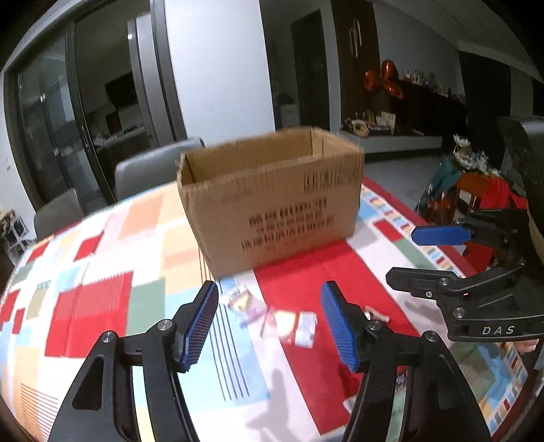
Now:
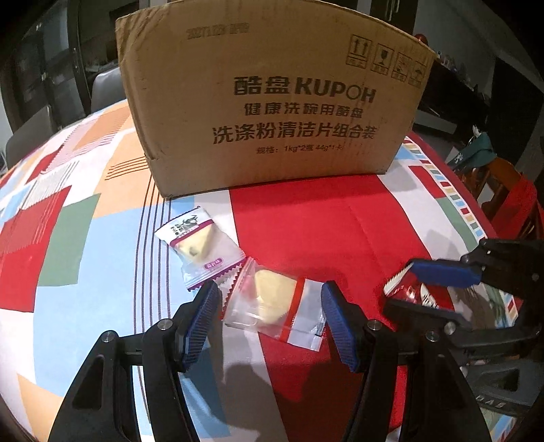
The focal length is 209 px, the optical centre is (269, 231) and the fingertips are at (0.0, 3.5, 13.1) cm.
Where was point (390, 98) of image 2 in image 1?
[337, 198]
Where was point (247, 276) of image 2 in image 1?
[271, 316]
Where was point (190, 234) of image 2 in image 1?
[238, 299]
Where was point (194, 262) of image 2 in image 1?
[241, 312]
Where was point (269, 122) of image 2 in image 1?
[270, 233]
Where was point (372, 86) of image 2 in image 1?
[323, 196]
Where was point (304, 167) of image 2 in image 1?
[294, 249]
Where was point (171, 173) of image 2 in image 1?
[220, 266]
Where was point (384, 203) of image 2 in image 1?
[349, 260]
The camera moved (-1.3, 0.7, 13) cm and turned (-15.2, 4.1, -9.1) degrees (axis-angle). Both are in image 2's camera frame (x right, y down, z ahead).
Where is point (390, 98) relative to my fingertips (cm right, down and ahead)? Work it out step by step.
Same point in image 1: (337, 198)
Lens distortion: too large to triangulate
Depth ≈ 12.2 cm
Right of the camera ≈ 9.7 cm
Down from the camera ≈ -10.7 cm
Offset = (right, down, depth) − fingertips = (9.7, -10.7, 12.2) − (0.0, 3.5, 13.1) = (9.7, -14.2, -0.9) cm
Between the fingers? no
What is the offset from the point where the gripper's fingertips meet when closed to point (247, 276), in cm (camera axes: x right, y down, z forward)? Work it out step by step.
Same point in image 1: (271, 316)
Lens distortion: too large to triangulate
Depth ≈ 12.5 cm
Right of the camera = (x − centre x) × depth ÷ focal length = (247 − 269) × 12.5 ÷ 209 = -1.3 cm
Down from the camera = (y − centre y) × depth ÷ focal length = (276 − 231) × 12.5 ÷ 209 = 2.7 cm
Offset = (right, down, depth) − fingertips = (-1.3, 2.7, 12.5) − (0.0, 3.5, 13.1) = (-1.3, -0.8, -0.6) cm
Between the fingers? yes
